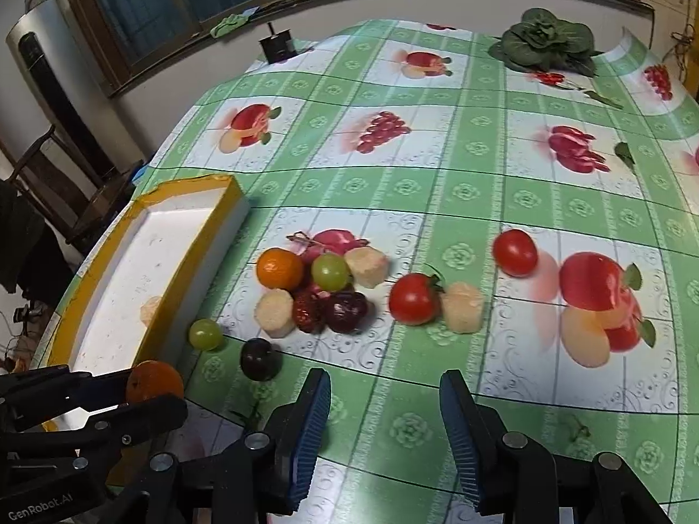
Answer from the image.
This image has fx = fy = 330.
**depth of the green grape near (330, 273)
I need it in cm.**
It's about 22.2 cm away.

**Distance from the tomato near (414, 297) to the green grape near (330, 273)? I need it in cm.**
About 6.4 cm.

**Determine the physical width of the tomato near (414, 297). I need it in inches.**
About 1.2 in.

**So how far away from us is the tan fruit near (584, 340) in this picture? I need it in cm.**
Looks like 18.1 cm.

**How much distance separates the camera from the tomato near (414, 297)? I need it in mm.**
Roughly 190 mm.

